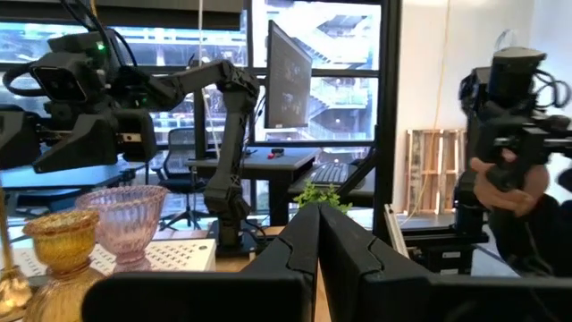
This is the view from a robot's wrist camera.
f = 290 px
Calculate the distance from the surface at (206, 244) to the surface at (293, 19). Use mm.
Just about 3367mm.

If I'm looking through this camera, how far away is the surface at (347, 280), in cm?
Its depth is about 6.7cm.

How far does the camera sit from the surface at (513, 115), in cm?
I'd say 36.7cm.

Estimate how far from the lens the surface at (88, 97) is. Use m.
It's roughly 0.332m from the lens.

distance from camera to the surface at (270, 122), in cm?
Approximately 102.2cm.

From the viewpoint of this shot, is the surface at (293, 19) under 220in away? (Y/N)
Y.

